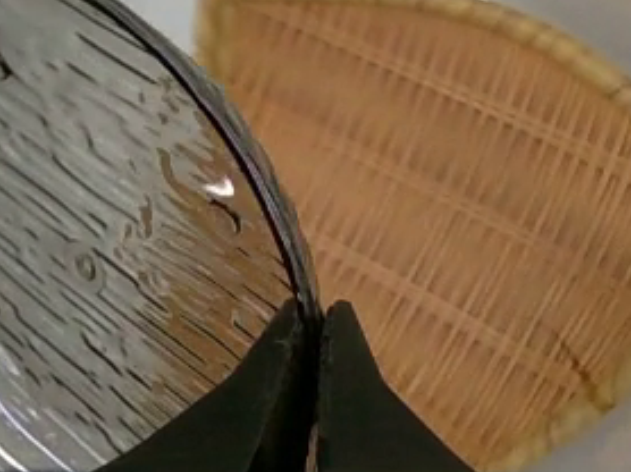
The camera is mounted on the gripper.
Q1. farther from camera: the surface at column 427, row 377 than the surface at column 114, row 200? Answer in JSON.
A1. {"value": true}

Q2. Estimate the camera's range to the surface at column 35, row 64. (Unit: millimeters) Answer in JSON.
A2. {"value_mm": 177}

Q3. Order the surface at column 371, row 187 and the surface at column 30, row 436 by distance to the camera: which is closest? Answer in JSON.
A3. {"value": "surface at column 30, row 436"}

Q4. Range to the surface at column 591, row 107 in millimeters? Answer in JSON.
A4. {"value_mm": 308}

